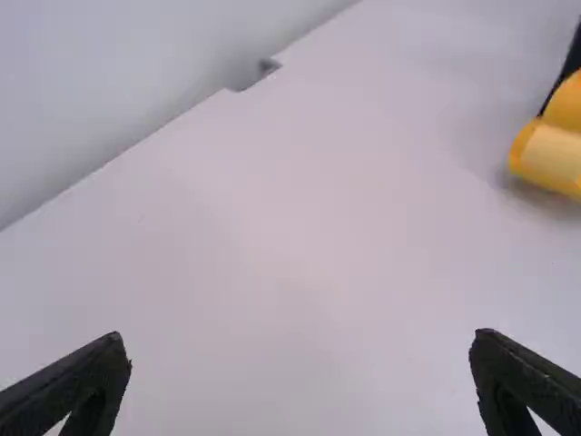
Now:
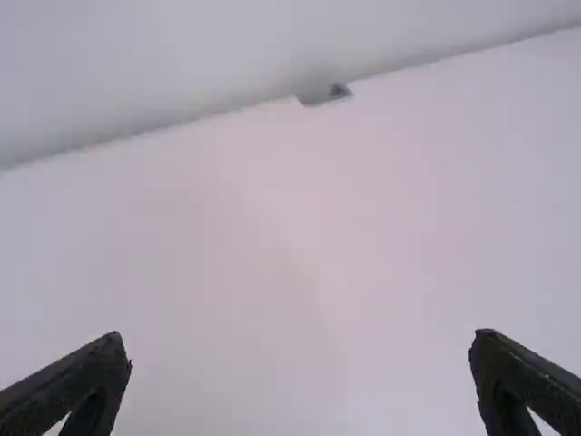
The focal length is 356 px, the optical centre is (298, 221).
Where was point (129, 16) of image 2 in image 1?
[23, 63]
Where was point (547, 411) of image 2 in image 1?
on the gripper
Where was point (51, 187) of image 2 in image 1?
[11, 260]
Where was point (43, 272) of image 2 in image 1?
[28, 344]
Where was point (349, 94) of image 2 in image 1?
[276, 66]
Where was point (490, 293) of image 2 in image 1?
[471, 205]
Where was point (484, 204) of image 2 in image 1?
[438, 123]
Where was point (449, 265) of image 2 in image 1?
[423, 192]
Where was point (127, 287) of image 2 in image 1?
[116, 328]
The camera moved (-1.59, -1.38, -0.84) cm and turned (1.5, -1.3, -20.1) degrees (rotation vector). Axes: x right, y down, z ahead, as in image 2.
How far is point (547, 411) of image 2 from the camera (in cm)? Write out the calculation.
In image 1: it moves with the camera, so can't triangulate
Estimated depth: about 6.7 cm
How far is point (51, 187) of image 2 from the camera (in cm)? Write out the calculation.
In image 1: (11, 260)
Lens distortion: small
With the camera's turn undone = (11, 260) rotated by (-1.5, 1.3, 20.1) degrees = (26, 171)
Disparity in x = 26 - 51 = -25 px
Pixels from centre = 26 - 298 = -272 px
Depth = (focal length * move right - pixels from centre * move ahead) / disparity = (356 * (-1.59) - (-272) * (-0.84)) / (-25) = (-566.04 - 228.48) / (-25) = -794.52 / (-25) = 31.8 cm
